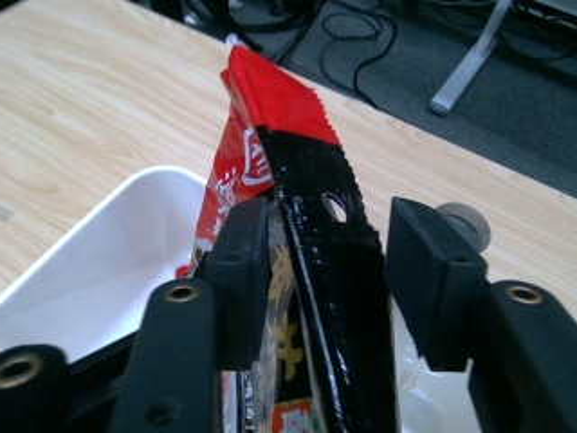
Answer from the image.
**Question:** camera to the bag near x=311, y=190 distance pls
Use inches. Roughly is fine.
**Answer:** Estimated at 4 in.

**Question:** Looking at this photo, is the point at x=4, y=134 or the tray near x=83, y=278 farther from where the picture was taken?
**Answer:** Looks like the point at x=4, y=134.

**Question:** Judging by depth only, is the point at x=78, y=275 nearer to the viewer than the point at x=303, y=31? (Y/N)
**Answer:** Y

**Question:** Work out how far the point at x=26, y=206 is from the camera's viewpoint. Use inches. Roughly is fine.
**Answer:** I'd say 13 in.

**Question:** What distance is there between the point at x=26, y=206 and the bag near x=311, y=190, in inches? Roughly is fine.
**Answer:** Around 12 in.

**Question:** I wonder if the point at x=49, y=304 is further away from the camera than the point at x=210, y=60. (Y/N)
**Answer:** N

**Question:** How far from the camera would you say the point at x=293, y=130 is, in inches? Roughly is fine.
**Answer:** 4 in from the camera.

